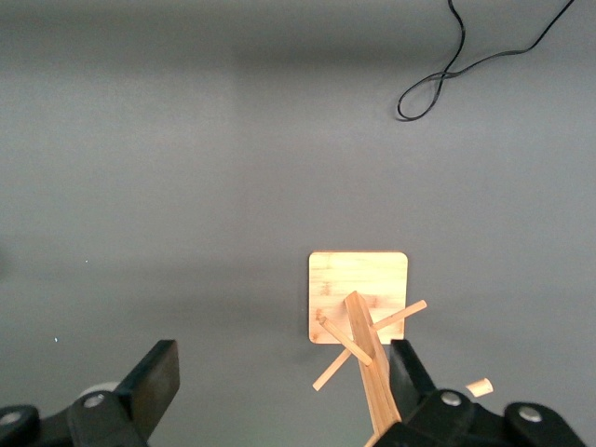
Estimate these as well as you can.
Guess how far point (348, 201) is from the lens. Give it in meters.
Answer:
0.584 m
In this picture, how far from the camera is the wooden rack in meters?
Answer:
0.531 m
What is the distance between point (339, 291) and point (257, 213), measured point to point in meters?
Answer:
0.187 m
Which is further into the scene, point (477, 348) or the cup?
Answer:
not in frame
